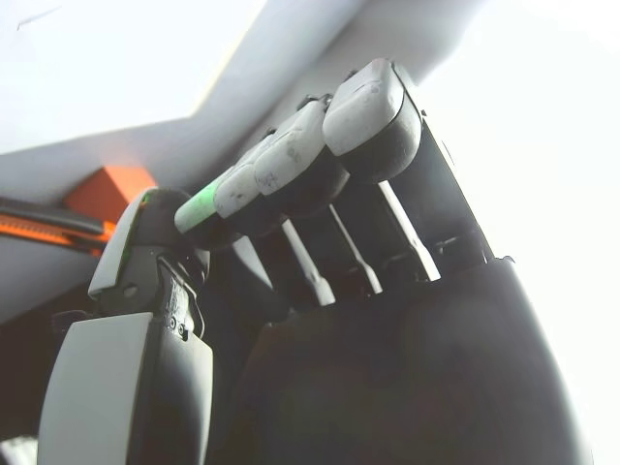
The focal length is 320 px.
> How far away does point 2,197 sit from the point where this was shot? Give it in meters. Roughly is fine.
approx. 0.27 m
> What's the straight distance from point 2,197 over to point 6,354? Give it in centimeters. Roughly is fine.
approx. 44 cm
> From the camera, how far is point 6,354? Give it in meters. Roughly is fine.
approx. 0.53 m
